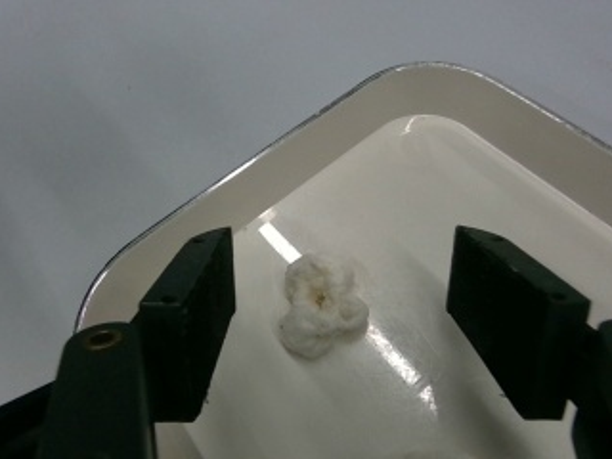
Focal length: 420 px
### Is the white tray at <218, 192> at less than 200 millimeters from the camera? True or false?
True.

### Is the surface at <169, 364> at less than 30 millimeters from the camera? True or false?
False.

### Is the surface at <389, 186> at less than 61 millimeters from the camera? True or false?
False.

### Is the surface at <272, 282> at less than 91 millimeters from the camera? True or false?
False.

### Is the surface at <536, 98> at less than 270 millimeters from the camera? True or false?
True.

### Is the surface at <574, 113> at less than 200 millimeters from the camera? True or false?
True.

